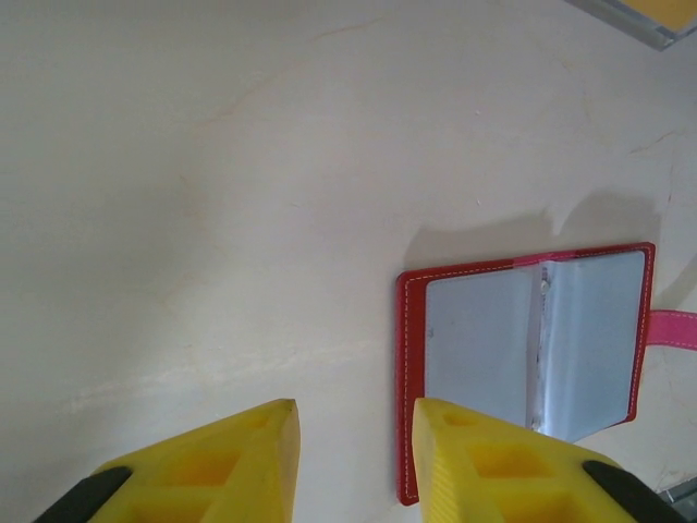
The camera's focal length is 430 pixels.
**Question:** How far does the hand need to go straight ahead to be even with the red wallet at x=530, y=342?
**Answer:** approx. 0.091 metres

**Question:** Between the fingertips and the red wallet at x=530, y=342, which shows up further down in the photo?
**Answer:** the fingertips

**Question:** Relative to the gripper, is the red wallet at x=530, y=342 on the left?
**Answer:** no

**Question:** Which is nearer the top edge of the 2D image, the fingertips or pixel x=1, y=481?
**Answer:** the fingertips

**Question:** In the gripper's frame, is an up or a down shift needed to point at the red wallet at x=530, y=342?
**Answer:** down

